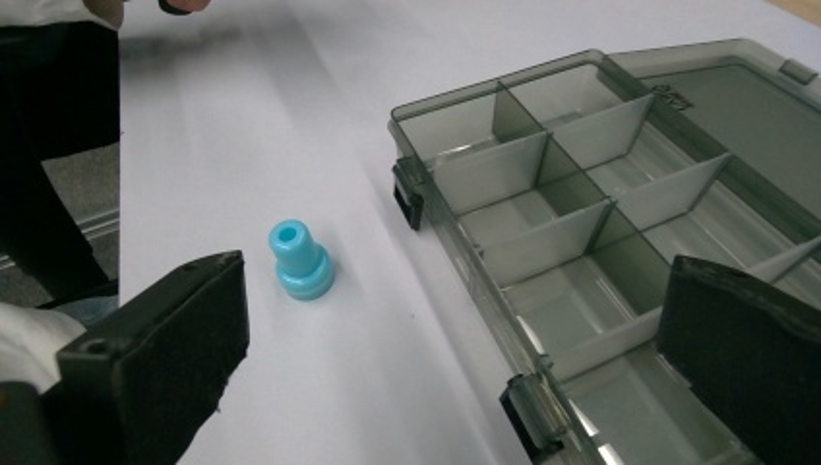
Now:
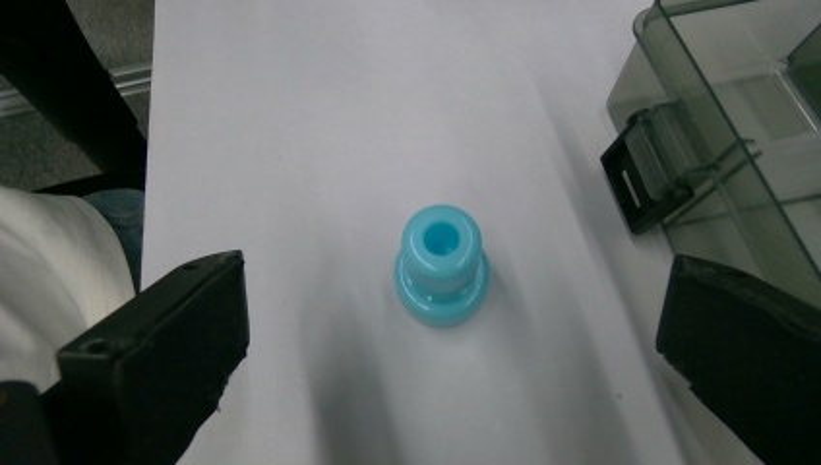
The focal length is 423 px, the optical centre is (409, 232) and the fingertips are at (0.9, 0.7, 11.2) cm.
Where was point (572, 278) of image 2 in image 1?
[384, 260]
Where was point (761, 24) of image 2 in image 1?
[455, 125]
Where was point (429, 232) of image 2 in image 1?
[282, 233]
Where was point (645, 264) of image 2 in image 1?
[427, 248]
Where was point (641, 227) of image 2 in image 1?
[414, 225]
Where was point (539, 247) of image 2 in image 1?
[365, 248]
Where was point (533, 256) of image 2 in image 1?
[362, 254]
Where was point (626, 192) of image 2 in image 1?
[403, 207]
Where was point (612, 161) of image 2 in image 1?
[396, 193]
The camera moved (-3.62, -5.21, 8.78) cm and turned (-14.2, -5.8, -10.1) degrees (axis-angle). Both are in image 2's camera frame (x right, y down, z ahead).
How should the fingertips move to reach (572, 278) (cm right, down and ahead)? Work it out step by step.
Same point in image 1: (384, 260)
Lens distortion: small
With the camera's turn undone = (384, 260) rotated by (14.2, 5.8, 10.1) degrees = (432, 154)
Parallax in x = 432 - 572 = -140 px
Pixels from centre = 432 - 409 = 23 px
Depth = (focal length * move right - pixels from centre * move ahead) / parallax = (423 * (-3.62) - 23 * 8.78) / (-140) = (-1531.26 - 201.94) / (-140) = -1733.2 / (-140) = 12.4 cm
Right of the camera = (x - centre x) * depth / focal length = (572 - 409) * 12.4 / 423 = 4.8 cm
Down from the camera = (y - centre y) * depth / focal length = (278 - 232) * 12.4 / 423 = 1.3 cm
Offset = (right, down, depth) - fingertips = (4.8, 1.3, 12.4) - (0.9, 0.7, 11.2) = (3.9, 0.6, 1.2) cm
Would the fingertips close on that exact spot? maybe
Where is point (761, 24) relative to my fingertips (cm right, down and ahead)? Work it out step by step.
Same point in image 1: (455, 125)
Lens distortion: small
With the camera's turn undone = (455, 125) rotated by (14.2, 5.8, 10.1) degrees = (536, 16)
Parallax in x = 536 - 761 = -225 px
Pixels from centre = 536 - 409 = 127 px
Depth = (focal length * move right - pixels from centre * move ahead) / parallax = (423 * (-3.62) - 127 * 8.78) / (-225) = (-1531.26 - 1115.06) / (-225) = -2646.32 / (-225) = 11.8 cm
Right of the camera = (x - centre x) * depth / focal length = (761 - 409) * 11.8 / 423 = 9.8 cm
Down from the camera = (y - centre y) * depth / focal length = (24 - 232) * 11.8 / 423 = -5.8 cm
Offset = (right, down, depth) - fingertips = (9.8, -5.8, 11.8) - (0.9, 0.7, 11.2) = (8.9, -6.5, 0.6) cm
Would the fingertips close on that exact spot? no
